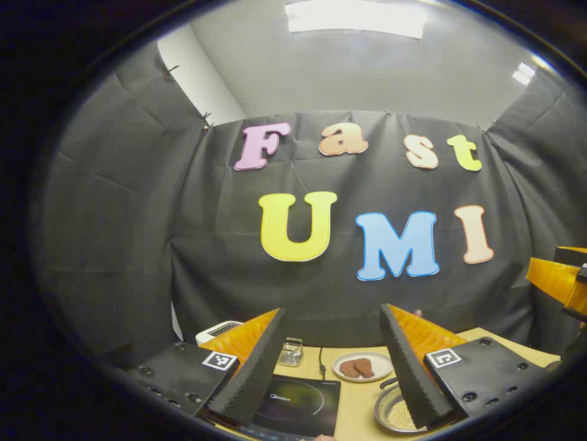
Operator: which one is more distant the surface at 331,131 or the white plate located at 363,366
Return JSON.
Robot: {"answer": "surface at 331,131"}
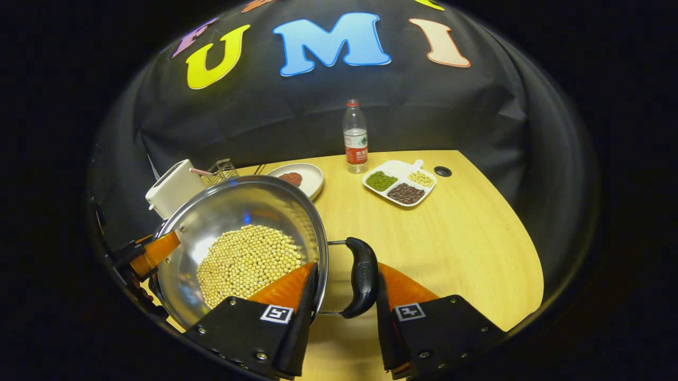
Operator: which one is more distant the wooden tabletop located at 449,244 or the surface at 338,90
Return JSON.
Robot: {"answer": "surface at 338,90"}
